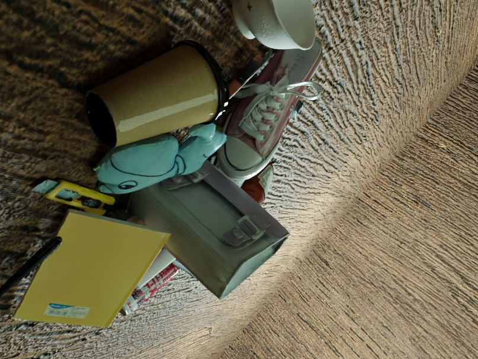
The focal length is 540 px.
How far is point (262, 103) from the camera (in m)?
0.731
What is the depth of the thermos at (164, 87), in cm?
56.9
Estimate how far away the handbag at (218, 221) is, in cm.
78.0
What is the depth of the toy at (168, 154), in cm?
65.8
